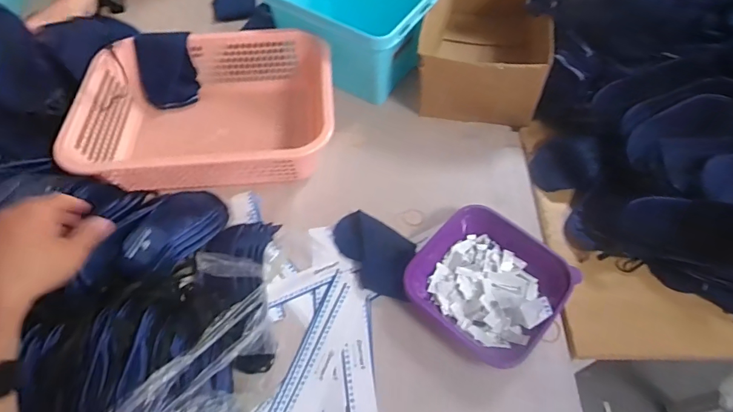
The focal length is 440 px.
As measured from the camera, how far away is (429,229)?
66.8 cm

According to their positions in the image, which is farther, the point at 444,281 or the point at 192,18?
the point at 192,18

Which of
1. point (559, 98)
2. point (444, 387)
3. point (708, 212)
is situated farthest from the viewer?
point (559, 98)

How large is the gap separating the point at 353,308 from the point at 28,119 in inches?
22.39

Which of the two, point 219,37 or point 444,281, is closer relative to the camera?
point 444,281

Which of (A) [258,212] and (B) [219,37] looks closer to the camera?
(A) [258,212]

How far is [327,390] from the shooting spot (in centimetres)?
54.7

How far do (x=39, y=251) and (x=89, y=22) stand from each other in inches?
20.97

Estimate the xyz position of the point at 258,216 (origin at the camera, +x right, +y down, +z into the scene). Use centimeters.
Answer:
(-16.7, 1.6, 67.7)

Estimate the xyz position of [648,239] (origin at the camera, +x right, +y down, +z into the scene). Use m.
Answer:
(0.414, 0.049, 0.642)

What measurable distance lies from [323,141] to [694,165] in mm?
539

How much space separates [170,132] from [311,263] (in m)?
0.354

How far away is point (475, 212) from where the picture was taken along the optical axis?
24.96 inches

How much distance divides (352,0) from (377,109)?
23.1 centimetres

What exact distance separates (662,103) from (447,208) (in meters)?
0.363

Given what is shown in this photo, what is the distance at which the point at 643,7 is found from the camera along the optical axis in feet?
2.389

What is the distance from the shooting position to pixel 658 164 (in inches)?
24.91

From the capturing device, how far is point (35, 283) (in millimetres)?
375

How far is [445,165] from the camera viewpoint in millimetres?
742

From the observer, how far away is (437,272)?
2.026 ft

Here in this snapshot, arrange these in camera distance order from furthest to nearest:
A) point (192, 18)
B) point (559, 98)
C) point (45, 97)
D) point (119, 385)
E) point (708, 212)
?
point (192, 18)
point (559, 98)
point (45, 97)
point (708, 212)
point (119, 385)

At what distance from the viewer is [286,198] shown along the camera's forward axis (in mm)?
684

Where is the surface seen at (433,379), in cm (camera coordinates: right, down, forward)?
(8.4, 21.9, 55.1)
